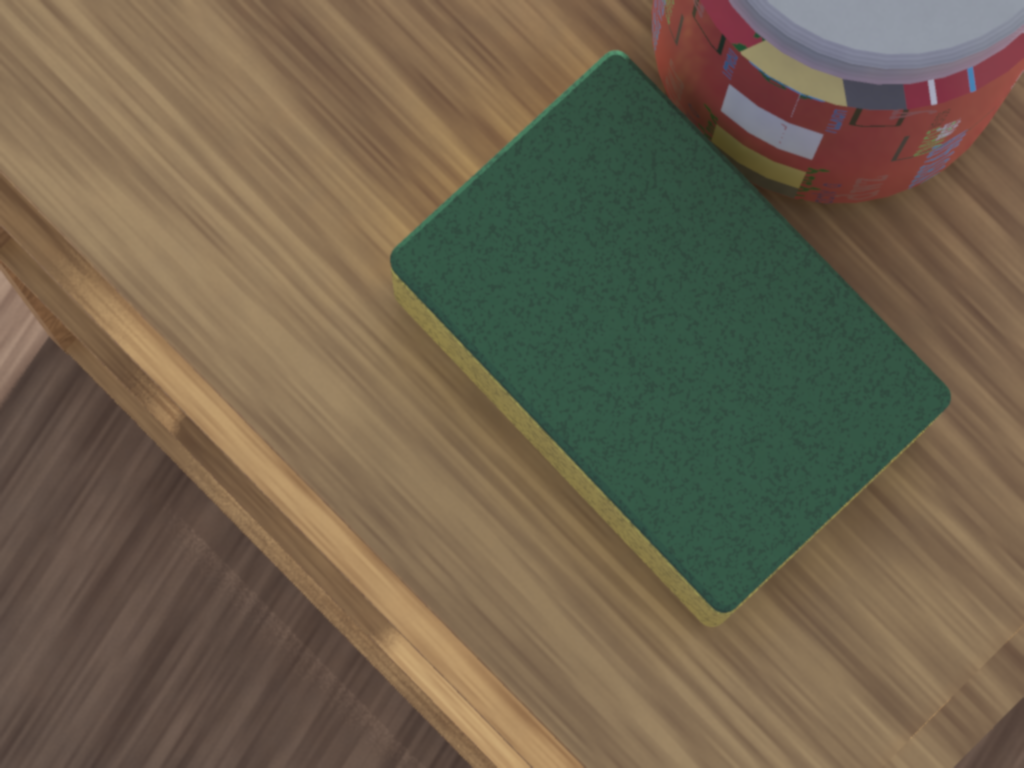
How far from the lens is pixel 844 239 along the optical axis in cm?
67.6

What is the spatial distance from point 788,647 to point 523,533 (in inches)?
2.16

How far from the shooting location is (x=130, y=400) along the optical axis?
1224mm

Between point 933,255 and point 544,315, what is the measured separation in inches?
3.43

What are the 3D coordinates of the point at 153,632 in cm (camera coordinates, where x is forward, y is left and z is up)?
(122.2, 12.5, -8.7)

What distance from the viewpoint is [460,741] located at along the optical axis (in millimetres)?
1208

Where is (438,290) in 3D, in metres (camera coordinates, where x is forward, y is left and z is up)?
(0.635, 0.013, 0.017)

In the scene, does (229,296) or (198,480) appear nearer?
(229,296)

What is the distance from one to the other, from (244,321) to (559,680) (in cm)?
9.2

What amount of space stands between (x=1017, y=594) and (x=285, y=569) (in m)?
0.577

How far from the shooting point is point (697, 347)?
63.4cm

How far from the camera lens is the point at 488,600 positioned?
26.19 inches

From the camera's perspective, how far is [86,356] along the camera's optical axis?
1.227 m

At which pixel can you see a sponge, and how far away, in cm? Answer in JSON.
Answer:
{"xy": [664, 337], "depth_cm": 63.4}

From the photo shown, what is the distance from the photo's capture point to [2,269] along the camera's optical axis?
108.9cm

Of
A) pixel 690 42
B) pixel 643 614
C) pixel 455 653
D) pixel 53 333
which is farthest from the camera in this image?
pixel 53 333

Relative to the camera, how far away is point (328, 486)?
668mm

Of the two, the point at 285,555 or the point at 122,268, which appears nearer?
the point at 122,268
